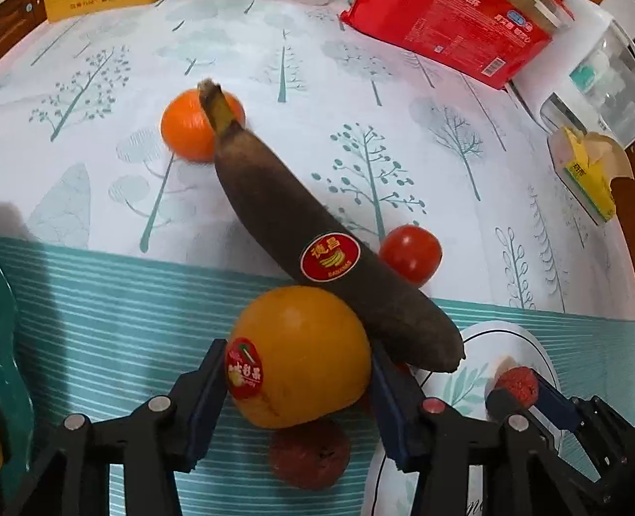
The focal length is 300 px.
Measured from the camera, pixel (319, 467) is 4 inches away.
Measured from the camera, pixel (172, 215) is 5 inches away.
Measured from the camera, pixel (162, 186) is 6 inches away.
